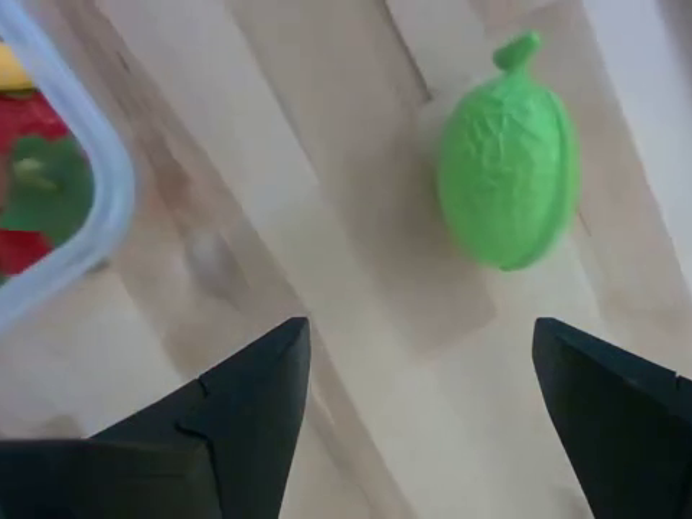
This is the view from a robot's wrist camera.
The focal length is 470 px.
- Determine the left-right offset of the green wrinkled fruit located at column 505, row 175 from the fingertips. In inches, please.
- Right by 1 in.
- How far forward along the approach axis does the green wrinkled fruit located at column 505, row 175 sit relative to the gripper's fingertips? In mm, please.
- Around 61 mm.
